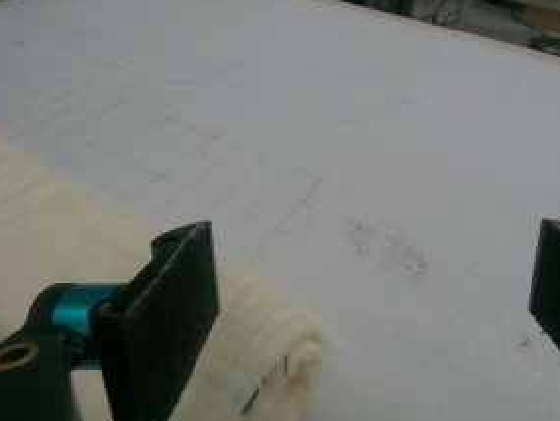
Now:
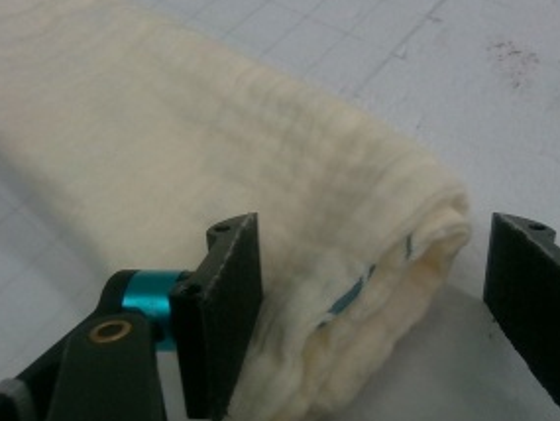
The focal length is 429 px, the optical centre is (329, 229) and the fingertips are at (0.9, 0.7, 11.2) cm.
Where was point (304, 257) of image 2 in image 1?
[220, 374]
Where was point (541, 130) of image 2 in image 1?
[375, 282]
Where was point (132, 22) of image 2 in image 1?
[89, 213]
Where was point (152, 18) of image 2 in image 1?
[104, 210]
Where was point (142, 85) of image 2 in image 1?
[90, 262]
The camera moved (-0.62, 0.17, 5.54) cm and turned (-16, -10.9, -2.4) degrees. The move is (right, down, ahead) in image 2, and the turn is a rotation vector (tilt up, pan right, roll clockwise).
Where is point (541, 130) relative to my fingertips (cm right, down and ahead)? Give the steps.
In image 1: (375, 282)
Lens distortion: small
With the camera's turn undone = (375, 282) rotated by (16, 10.9, 2.4) degrees = (461, 165)
Shift in x = 461 - 541 = -80 px
Pixels from centre = 461 - 329 = 132 px
Depth = (focal length * move right - pixels from centre * move ahead) / shift = (429 * (-0.62) - 132 * 5.54) / (-80) = (-265.98 - 731.28) / (-80) = -997.26 / (-80) = 12.5 cm
Right of the camera = (x - centre x) * depth / focal length = (541 - 329) * 12.5 / 429 = 6.2 cm
Down from the camera = (y - centre y) * depth / focal length = (130 - 229) * 12.5 / 429 = -2.9 cm
From the fingertips = (right, down, depth) - fingertips = (6.2, -2.9, 12.5) - (0.9, 0.7, 11.2) = (5.3, -3.6, 1.3) cm
Between the fingers? no
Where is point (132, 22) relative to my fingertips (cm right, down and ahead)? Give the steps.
In image 1: (89, 213)
Lens distortion: small
With the camera's turn undone = (89, 213) rotated by (16, 10.9, 2.4) degrees = (181, 87)
Shift in y = 87 - 22 = 65 px
Pixels from centre = 87 - 229 = -142 px
Depth = (focal length * move down - pixels from centre * move ahead) / shift = (429 * 0.17 - (-142) * 5.54) / 65 = (72.93 - (-786.68)) / 65 = 859.61 / 65 = 13.2 cm
Right of the camera = (x - centre x) * depth / focal length = (132 - 329) * 13.2 / 429 = -6.1 cm
Down from the camera = (y - centre y) * depth / focal length = (22 - 229) * 13.2 / 429 = -6.4 cm
From the fingertips = (right, down, depth) - fingertips = (-6.1, -6.4, 13.2) - (0.9, 0.7, 11.2) = (-7.0, -7.1, 2.0) cm
Between the fingers? no
